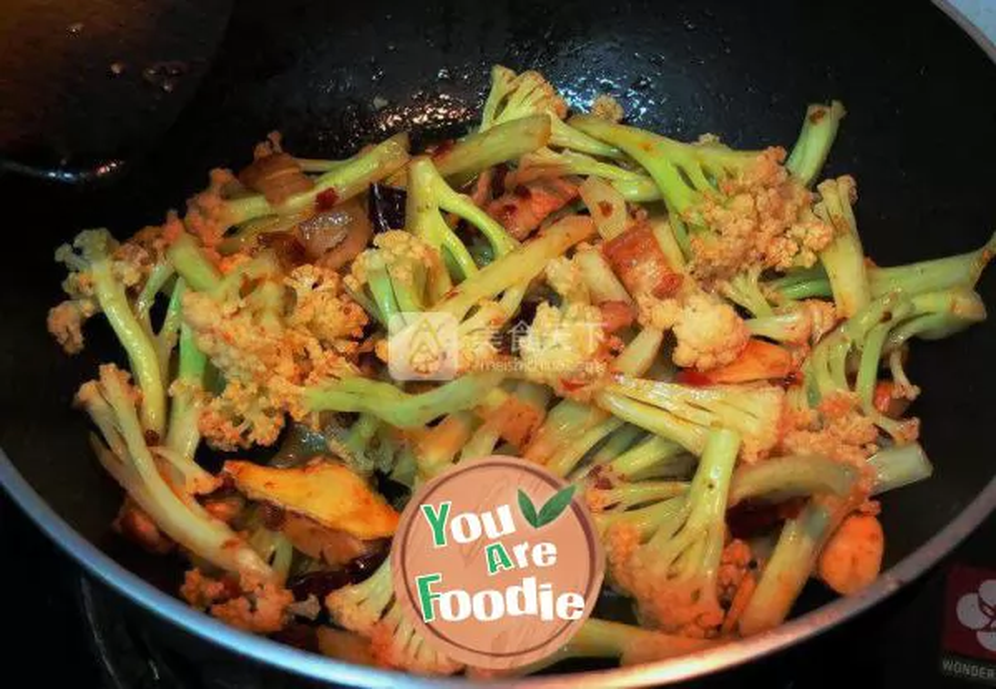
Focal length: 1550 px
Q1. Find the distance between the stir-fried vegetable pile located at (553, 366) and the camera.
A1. 15.2 in.

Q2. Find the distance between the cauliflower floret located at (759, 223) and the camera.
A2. 16.4 in.

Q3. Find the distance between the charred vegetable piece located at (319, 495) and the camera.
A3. 15.2 in.

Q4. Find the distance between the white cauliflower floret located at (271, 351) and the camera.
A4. 15.5 in.

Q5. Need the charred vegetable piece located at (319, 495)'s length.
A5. 1.8 in.

